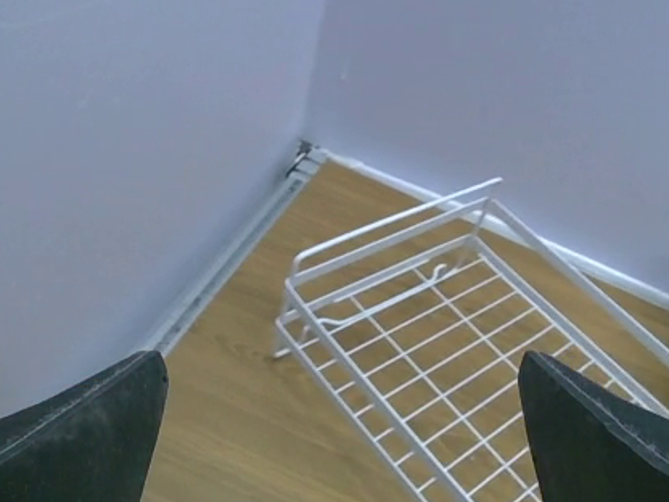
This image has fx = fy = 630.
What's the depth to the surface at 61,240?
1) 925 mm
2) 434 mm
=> 2
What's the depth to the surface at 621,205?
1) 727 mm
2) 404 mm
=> 1
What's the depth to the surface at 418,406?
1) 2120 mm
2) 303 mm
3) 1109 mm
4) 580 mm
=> 4
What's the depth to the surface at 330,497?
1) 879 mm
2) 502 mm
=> 2
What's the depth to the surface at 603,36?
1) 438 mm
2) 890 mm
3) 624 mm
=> 3
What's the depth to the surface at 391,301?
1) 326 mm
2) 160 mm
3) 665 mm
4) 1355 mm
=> 3
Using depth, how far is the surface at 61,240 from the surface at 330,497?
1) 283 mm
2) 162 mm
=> 1
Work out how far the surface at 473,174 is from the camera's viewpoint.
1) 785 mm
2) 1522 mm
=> 1
